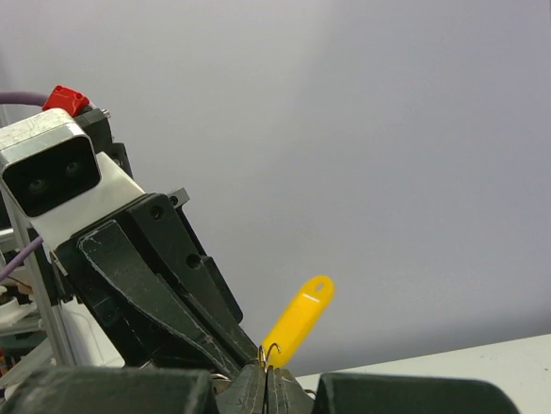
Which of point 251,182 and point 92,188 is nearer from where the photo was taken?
point 92,188

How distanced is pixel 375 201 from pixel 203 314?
1.894ft

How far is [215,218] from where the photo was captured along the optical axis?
2.333 feet

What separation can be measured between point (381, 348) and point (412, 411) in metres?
0.807

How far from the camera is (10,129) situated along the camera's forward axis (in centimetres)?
16.0

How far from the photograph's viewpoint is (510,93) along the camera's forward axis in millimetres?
665

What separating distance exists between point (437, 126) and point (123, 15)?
58.7cm

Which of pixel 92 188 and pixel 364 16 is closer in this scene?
pixel 92 188

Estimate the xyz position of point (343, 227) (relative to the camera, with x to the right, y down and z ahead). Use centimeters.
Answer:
(13.0, 4.0, 71.4)

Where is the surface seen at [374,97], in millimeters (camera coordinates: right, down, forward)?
(176, -194, 665)

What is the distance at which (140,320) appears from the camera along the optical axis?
0.624 feet

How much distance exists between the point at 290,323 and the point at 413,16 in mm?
655

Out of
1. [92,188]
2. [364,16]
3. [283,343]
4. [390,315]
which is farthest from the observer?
[390,315]

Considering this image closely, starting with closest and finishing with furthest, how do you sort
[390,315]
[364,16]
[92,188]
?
[92,188]
[364,16]
[390,315]

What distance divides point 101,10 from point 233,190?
38.5 cm

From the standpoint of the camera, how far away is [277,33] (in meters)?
0.643

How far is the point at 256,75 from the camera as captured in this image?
657 mm

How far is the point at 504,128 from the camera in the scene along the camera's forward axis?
0.677 m

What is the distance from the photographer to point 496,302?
745 millimetres

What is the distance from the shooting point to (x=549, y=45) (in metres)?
0.649

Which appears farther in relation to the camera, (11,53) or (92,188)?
(11,53)

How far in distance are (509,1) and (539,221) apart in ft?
1.304

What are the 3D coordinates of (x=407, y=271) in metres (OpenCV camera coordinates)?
(0.260, 0.126, 0.732)
